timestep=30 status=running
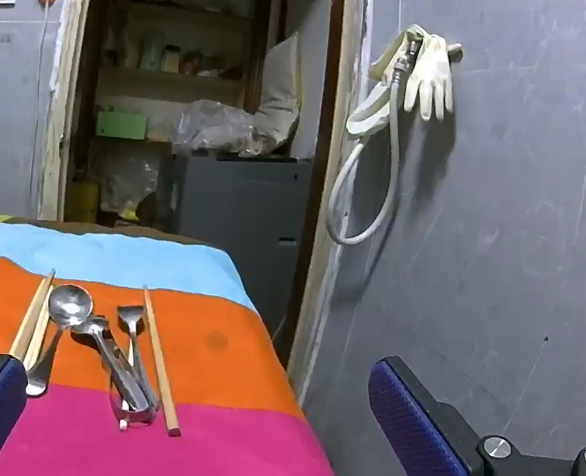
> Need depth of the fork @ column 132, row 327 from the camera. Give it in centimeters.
32
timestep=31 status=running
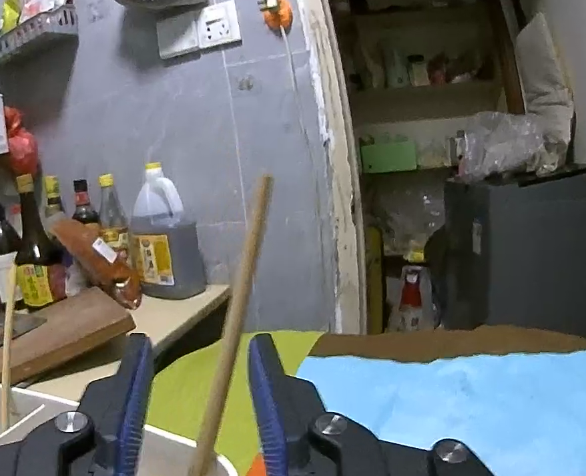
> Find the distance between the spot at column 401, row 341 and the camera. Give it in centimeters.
46
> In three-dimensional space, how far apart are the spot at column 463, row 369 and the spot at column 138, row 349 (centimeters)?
35
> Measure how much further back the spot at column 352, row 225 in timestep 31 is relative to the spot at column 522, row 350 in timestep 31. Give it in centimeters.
36
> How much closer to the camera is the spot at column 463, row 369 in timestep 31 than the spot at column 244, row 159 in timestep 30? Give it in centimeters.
97
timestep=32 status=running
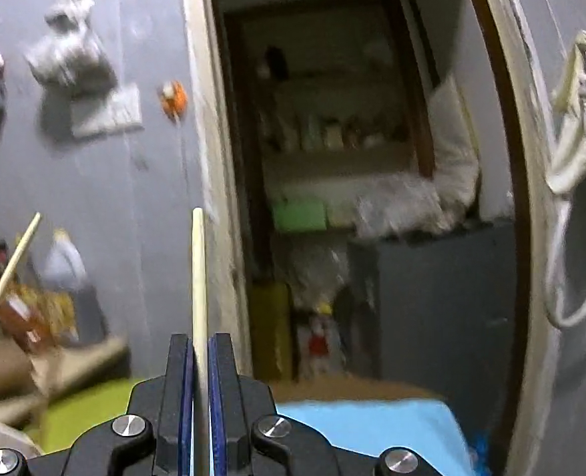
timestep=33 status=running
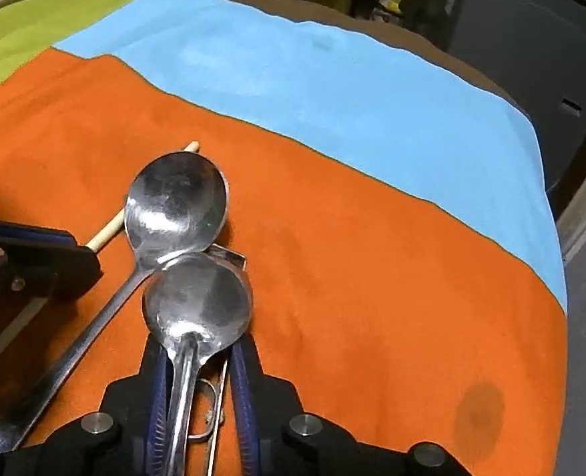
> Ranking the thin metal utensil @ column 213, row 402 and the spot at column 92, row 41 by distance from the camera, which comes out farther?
spot at column 92, row 41
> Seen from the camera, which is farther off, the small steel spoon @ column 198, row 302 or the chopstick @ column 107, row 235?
chopstick
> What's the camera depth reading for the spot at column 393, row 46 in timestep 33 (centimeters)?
32
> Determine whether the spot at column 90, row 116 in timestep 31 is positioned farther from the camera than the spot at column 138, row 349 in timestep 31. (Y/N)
Y
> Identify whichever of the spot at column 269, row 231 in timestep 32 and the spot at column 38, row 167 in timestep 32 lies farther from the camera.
spot at column 269, row 231 in timestep 32
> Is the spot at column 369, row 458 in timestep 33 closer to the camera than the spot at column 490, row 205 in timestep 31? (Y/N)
Y
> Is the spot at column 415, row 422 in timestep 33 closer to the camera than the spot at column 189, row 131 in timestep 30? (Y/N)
Y
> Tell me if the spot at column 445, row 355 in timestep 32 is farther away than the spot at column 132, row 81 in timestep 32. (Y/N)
Y
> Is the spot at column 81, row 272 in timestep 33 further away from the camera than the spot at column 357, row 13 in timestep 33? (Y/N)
N
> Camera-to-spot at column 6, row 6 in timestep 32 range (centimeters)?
79
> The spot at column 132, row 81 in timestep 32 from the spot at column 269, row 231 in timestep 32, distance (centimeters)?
130
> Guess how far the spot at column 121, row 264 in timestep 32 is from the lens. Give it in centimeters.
82
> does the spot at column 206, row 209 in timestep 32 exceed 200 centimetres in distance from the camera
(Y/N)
N
